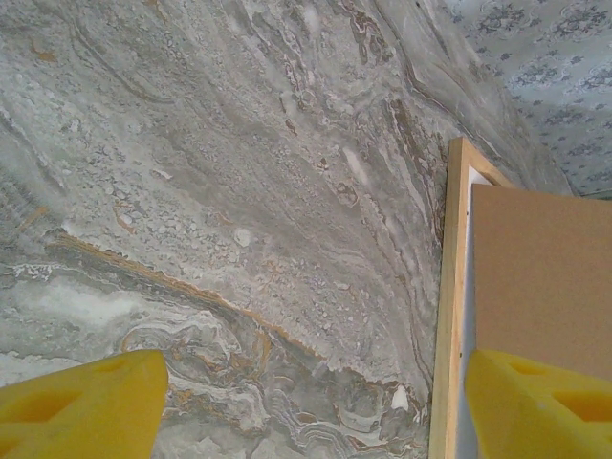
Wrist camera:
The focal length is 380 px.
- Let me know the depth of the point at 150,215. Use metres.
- 0.177 m
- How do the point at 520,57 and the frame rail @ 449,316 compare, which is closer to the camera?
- the frame rail @ 449,316
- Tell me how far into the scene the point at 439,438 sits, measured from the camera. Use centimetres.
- 29.3 cm
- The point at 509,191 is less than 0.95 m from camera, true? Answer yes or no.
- yes
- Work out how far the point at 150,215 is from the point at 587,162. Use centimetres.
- 78.1 cm
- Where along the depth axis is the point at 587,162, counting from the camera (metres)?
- 0.681 m
